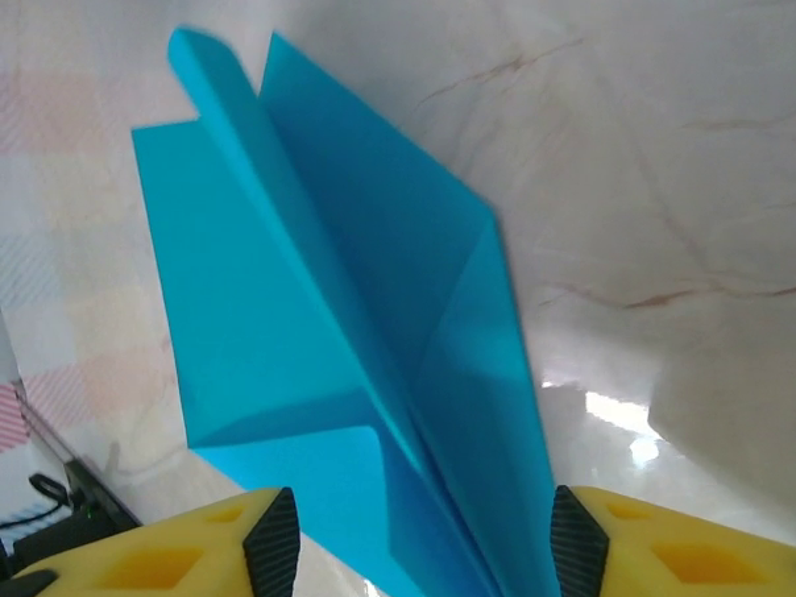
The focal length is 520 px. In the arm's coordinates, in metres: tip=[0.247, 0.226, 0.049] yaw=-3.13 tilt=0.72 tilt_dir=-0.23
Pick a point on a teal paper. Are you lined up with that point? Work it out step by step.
Teal paper: pixel (399, 401)
Going straight down, the gripper lands at: (532, 428)
Gap right in the picture ≈ -0.034 m
Gap up in the picture ≈ -0.001 m
Picture right, in the arm's axes = (cos(yaw), sin(yaw)) = (cos(-3.13), sin(-3.13)) = (-1.000, -0.012)
Picture up, in the arm's axes = (-sin(yaw), cos(yaw)) = (0.012, -1.000)
Move = gap right * picture right + gap up * picture up = -0.034 * (-1.000, -0.012) + (-0.001) * (0.012, -1.000) = (0.034, 0.001) m
Target = tip + move = (0.247, 0.226) + (0.034, 0.001) = (0.281, 0.227) m
Distance to move = sqrt(0.034^2 + 0.001^2) = 0.034 m
Lined up (within 0.02 m)? 0.034 >= 0.02, so no
